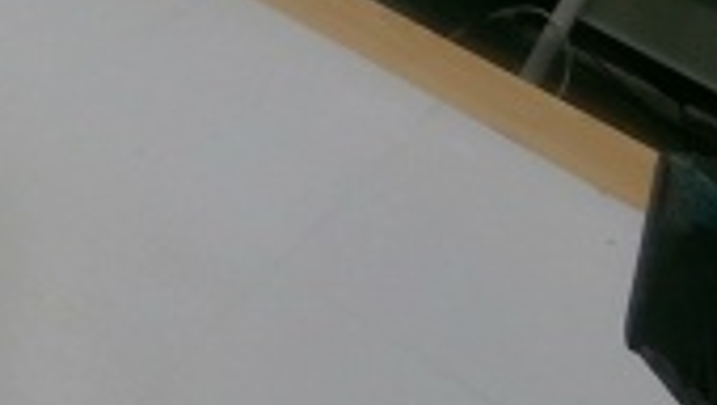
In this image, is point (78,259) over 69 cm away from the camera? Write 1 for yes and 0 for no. 0
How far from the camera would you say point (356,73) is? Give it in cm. ~41.9 cm.
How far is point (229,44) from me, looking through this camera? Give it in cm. ~40.6 cm.
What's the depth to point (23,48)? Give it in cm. ~35.2 cm.
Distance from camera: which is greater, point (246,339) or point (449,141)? Point (449,141).
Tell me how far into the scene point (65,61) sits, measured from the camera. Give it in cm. ~35.5 cm.
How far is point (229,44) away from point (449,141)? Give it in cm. ~10.5 cm.
